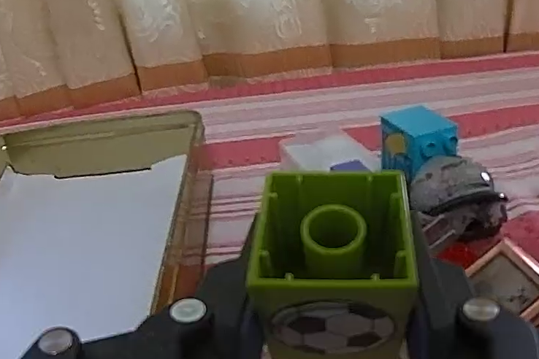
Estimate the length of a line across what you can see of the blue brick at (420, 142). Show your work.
Physical size ~ 4.6 cm
Endpoints: (381, 143), (457, 142)
Apparent size = sqrt((457 - 381)**2 + (143 - 142)**2) = 76 px
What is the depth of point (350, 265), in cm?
8.8
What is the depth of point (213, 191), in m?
0.317
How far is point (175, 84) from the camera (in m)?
0.532
